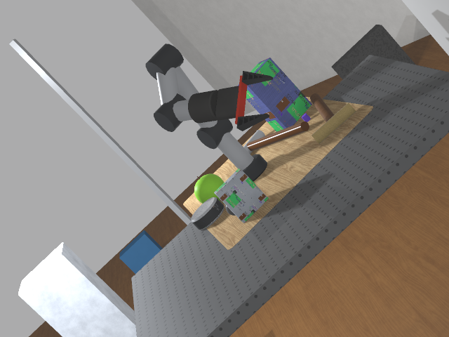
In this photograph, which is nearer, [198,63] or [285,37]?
[285,37]

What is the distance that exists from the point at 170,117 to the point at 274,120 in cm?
38.9

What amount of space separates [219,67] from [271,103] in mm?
4696

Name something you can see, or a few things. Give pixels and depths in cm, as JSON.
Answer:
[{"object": "can", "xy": [207, 213], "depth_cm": 222.5}, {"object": "box", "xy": [241, 195], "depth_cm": 204.2}]

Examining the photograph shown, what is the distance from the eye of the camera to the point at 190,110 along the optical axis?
2064 millimetres

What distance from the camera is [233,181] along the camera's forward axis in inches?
80.12

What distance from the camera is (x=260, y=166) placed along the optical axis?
2.25 meters

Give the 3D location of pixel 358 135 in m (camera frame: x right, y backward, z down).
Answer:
(0.279, -1.942, -0.070)

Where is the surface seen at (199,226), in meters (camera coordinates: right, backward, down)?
(-0.060, -2.245, 0.140)

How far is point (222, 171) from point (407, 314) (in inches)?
35.26

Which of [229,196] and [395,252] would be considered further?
[395,252]

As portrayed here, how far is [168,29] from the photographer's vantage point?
7085 millimetres

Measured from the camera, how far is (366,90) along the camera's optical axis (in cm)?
215.1

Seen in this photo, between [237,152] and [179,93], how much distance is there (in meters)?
0.22

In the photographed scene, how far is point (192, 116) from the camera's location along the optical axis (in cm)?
206.9

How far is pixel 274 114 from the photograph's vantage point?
2.37 m

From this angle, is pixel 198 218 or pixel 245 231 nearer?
pixel 245 231

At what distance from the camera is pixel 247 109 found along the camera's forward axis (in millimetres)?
7234
